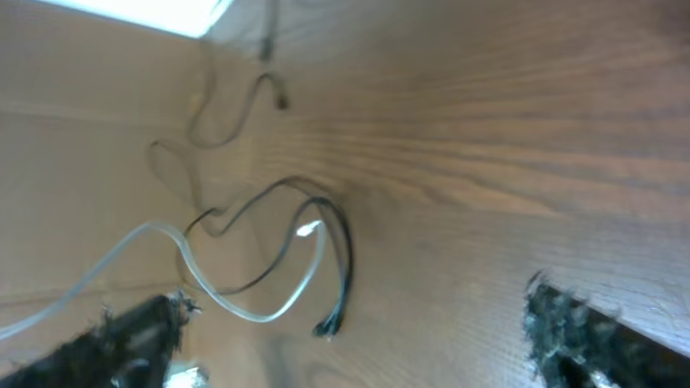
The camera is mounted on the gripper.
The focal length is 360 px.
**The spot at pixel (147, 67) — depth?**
approx. 82 centimeters

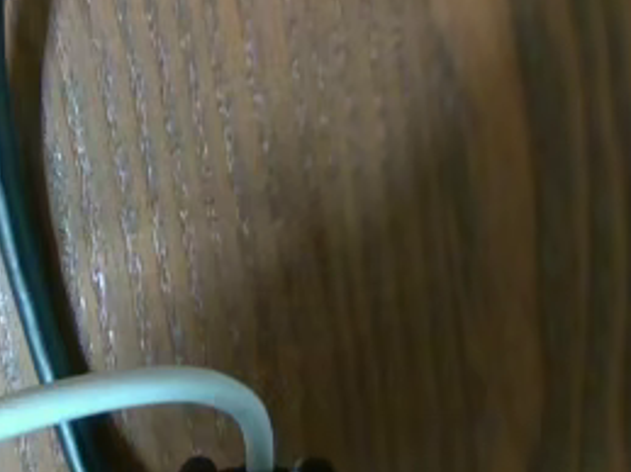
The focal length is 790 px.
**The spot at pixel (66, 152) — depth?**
approx. 10 centimeters

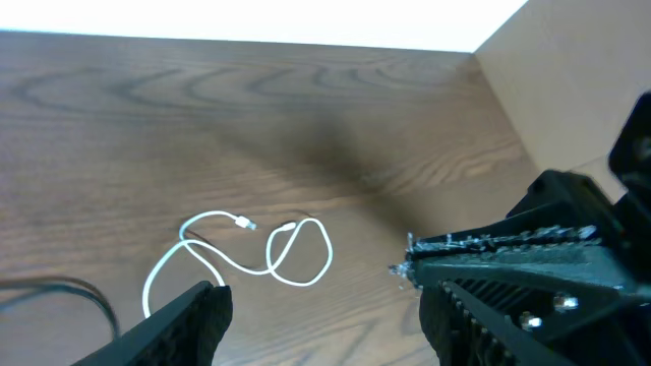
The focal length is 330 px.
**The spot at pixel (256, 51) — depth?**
approx. 61 centimeters

